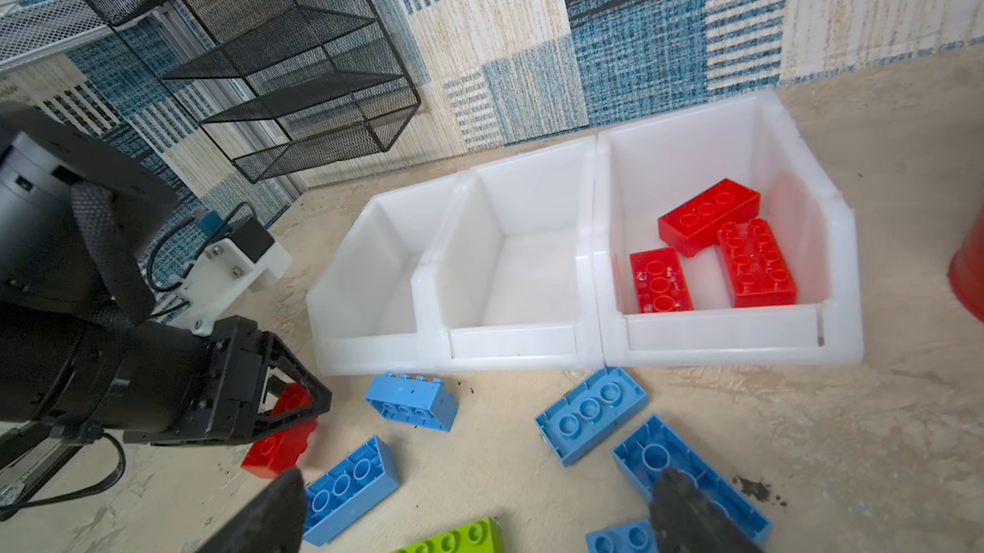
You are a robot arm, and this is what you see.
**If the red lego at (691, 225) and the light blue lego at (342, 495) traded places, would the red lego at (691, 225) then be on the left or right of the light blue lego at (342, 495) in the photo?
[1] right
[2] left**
2

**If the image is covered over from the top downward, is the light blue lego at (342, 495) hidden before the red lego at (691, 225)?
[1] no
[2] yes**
1

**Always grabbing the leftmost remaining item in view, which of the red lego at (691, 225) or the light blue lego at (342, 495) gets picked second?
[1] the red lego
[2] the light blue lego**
1

